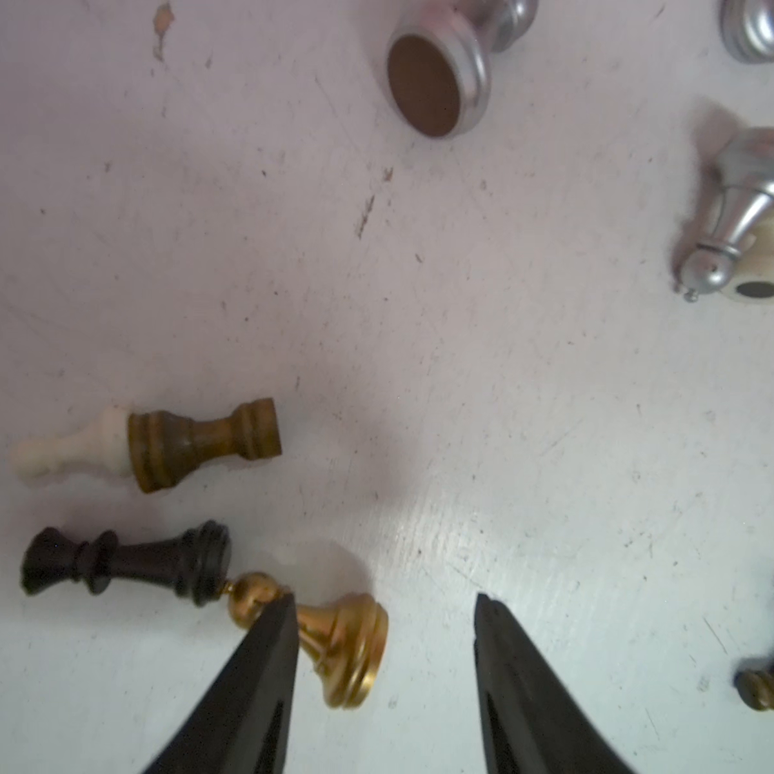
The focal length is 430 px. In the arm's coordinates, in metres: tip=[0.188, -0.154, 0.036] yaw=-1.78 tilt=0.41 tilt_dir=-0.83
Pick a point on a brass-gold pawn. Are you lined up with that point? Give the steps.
Brass-gold pawn: at (342, 644)
Going straight down, the gripper lands at: (357, 557)
Offset right in the image ≈ -0.007 m
Offset up in the image ≈ -0.014 m
Image right, in the arm's axes = (cos(yaw), sin(yaw)) = (cos(-1.78), sin(-1.78)) = (-0.208, -0.978)
Image up, in the arm's axes = (-sin(yaw), cos(yaw)) = (0.978, -0.208)
Move = offset right × image right + offset up × image up = -0.007 × (-0.208, -0.978) + (-0.014) × (0.978, -0.208) = (-0.012, 0.010) m
Target = tip + move = (0.188, -0.154) + (-0.012, 0.010) = (0.176, -0.144) m
Length of the move = √((-0.012)² + 0.010²) = 0.016 m
Lined up (within 0.02 m)? 0.016 < 0.02, so yes
